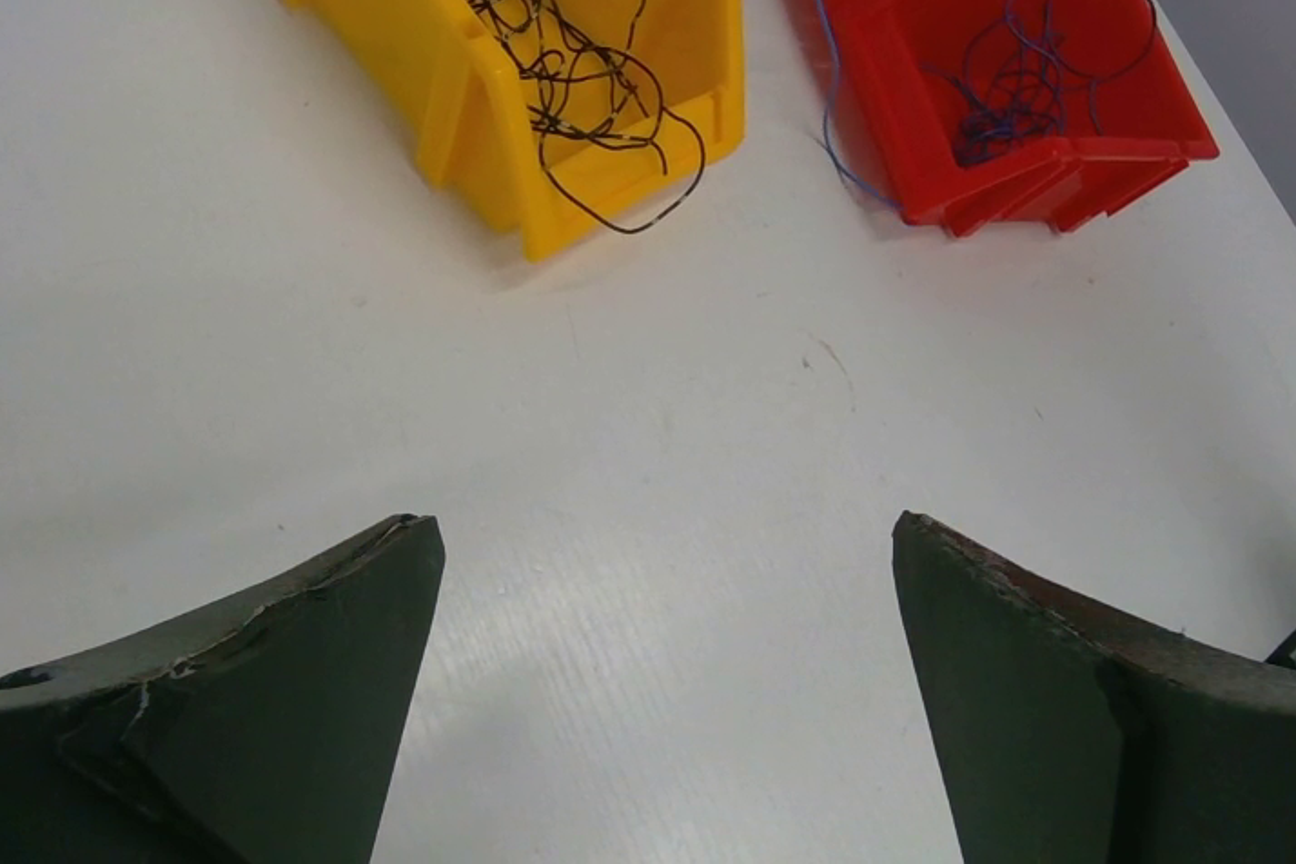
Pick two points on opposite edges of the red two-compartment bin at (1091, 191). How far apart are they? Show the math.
True size ~ 17.7 cm
Edge pixels: (863, 114), (1198, 114)
Size in pixels = 1198 - 863 = 335 px
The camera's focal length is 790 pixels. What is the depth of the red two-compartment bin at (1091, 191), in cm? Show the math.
Distance = focal length * true size / size in pixels = 790 * 17.7 / 335 = 41.7 cm
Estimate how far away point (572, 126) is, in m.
0.296
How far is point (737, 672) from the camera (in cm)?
28.2
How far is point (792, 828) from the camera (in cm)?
27.2
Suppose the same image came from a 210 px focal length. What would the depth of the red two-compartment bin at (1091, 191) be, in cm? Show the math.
Distance = focal length * true size / size in pixels = 210 * 17.7 / 335 = 11.1 cm
